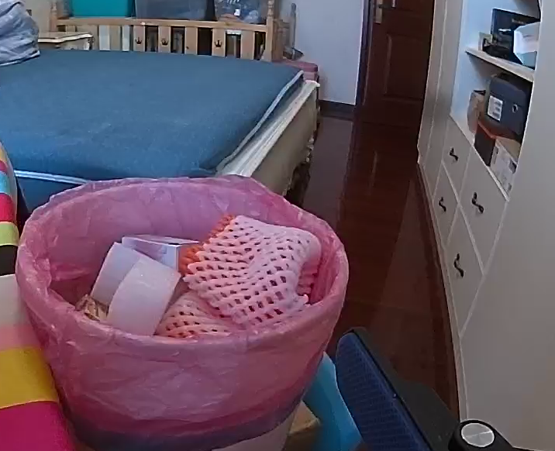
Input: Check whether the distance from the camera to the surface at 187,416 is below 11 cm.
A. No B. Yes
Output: A
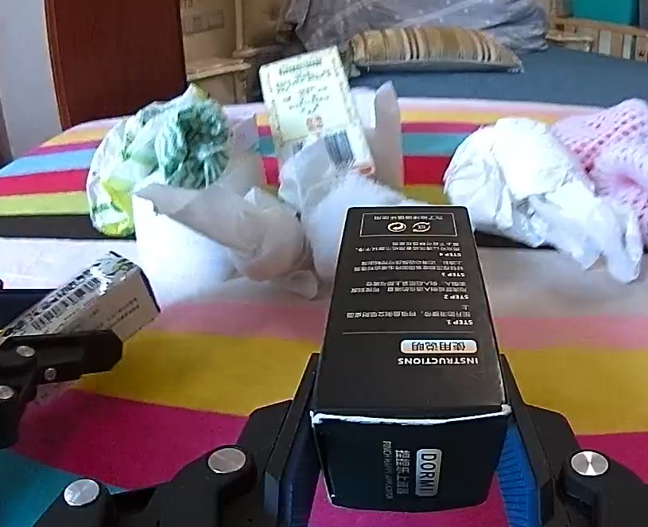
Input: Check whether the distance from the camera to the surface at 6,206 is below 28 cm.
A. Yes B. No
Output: B
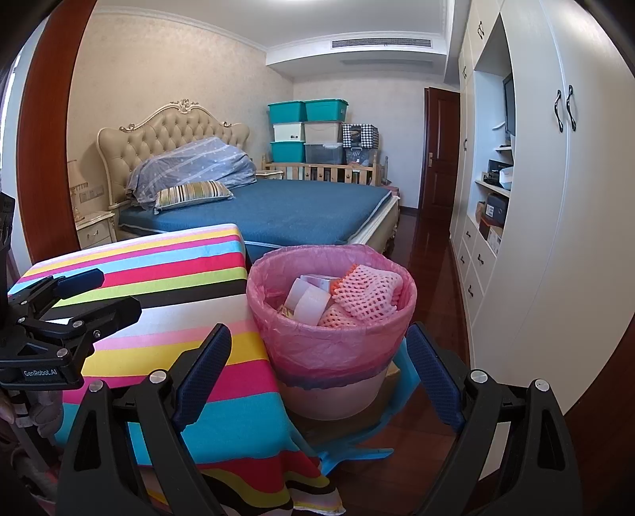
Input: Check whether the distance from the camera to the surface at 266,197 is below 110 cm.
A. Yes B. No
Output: B
